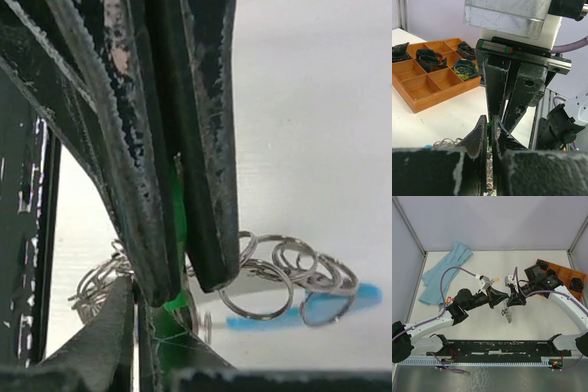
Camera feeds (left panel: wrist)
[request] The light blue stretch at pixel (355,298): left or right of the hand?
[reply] right
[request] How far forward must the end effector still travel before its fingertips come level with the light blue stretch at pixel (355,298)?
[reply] 92 mm
